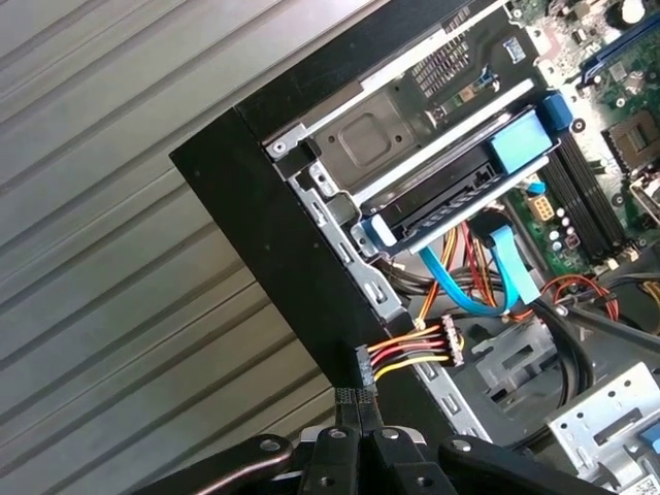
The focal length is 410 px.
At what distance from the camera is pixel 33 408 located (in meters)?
0.370

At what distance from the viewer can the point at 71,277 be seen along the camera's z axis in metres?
0.360

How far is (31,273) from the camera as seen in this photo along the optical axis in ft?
1.172

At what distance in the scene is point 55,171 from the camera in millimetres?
349

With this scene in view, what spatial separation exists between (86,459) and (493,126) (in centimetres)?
44.0

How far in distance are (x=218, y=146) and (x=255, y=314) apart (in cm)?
22.1

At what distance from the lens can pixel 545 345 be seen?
1.073 feet

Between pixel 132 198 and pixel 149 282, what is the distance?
0.075 metres

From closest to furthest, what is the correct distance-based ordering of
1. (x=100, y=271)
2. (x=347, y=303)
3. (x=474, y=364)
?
(x=347, y=303), (x=474, y=364), (x=100, y=271)

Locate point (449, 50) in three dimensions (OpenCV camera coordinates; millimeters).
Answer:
(78, -133, 265)

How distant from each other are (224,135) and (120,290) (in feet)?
0.813

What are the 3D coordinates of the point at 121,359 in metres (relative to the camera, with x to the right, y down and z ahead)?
(-0.191, 0.098, 0.370)

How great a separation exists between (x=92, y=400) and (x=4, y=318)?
0.349ft

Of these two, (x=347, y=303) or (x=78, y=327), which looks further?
(x=78, y=327)

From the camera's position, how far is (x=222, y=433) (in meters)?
0.385

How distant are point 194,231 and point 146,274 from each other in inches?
2.29

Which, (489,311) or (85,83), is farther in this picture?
(85,83)

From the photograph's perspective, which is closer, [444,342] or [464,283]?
[444,342]

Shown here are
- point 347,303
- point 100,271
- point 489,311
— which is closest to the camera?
point 347,303

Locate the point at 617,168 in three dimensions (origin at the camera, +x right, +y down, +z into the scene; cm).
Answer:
(25.7, -7.5, 36.0)

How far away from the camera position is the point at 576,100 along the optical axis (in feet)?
1.153

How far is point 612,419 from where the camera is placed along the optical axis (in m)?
0.221

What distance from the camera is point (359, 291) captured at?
19.6cm
